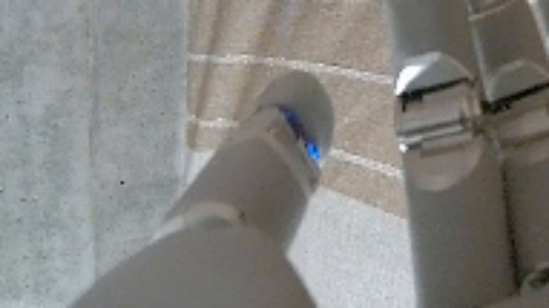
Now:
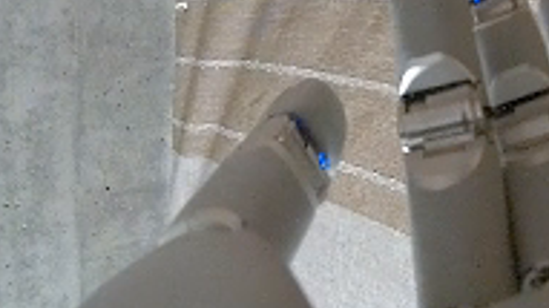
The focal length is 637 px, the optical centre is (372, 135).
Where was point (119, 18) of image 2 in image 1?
[134, 15]
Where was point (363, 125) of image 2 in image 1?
[378, 119]
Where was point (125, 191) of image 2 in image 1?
[138, 185]
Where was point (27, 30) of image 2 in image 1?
[44, 26]
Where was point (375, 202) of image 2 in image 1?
[389, 194]
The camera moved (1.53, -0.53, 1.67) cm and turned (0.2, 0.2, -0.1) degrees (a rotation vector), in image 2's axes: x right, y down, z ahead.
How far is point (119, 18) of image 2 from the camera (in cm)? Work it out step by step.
Match in image 1: (134, 15)
Lens distortion: small, but non-square pixels can throw off triangulation
Depth by eye: about 110.9 cm
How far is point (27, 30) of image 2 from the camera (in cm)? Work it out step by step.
Match in image 1: (44, 26)
Lens distortion: small, but non-square pixels can throw off triangulation
Depth by eye: about 102.2 cm
